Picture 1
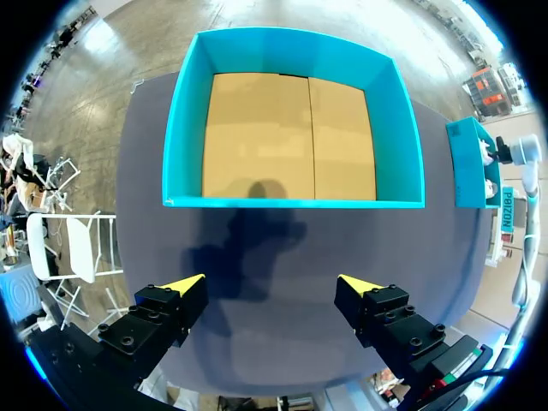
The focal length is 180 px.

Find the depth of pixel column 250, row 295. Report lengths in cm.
Roughly 33.9 cm from the viewpoint.

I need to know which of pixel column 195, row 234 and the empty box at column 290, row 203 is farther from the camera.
That's pixel column 195, row 234.

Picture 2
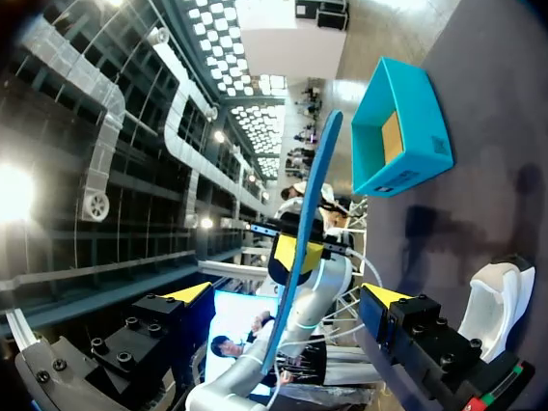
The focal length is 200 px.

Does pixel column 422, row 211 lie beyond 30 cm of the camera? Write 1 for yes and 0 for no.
1

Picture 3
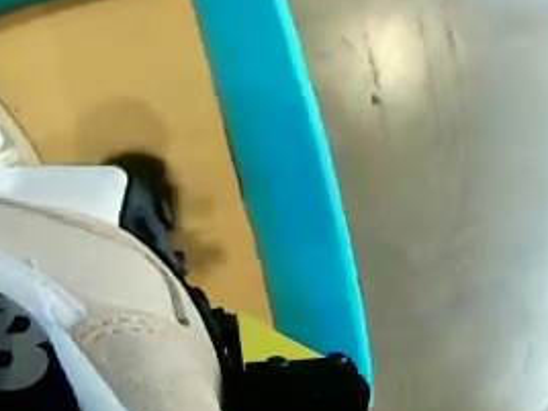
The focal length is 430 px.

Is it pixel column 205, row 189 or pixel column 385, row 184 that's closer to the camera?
Pixel column 205, row 189 sits closer.

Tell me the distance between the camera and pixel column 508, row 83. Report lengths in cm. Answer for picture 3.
Approximately 161.2 cm.

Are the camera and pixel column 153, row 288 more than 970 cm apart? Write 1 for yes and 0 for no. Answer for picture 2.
0

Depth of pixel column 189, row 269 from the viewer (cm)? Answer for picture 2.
The depth is 617.7 cm.

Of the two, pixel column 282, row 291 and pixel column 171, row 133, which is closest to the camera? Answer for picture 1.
Pixel column 171, row 133.

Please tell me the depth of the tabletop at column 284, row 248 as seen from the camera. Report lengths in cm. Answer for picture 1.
It's about 34.0 cm away.

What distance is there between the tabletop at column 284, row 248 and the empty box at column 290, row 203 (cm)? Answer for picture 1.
Roughly 16.5 cm in a straight line.

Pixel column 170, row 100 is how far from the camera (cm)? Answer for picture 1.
I'd estimate 30.7 cm.

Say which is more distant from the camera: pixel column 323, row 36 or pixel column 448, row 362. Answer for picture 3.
That would be pixel column 448, row 362.

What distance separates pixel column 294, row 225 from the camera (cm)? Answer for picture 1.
The camera is 33.9 cm from pixel column 294, row 225.

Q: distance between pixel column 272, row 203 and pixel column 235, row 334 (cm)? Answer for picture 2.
I get 670.8 cm.

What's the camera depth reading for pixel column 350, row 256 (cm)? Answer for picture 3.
Maybe 26.2 cm.

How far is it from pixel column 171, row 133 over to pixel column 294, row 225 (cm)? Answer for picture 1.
Around 25.9 cm, point to point.

